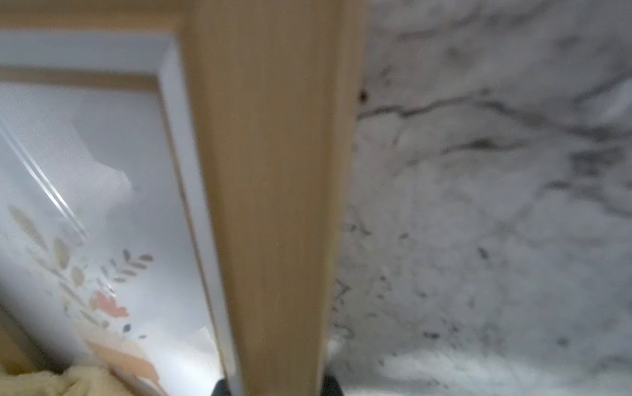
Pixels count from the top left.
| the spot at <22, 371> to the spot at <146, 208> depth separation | 5.5 cm. |
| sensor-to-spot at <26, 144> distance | 5.5 cm. |
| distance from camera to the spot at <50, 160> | 5.6 cm. |
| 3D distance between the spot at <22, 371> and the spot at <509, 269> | 17.3 cm. |
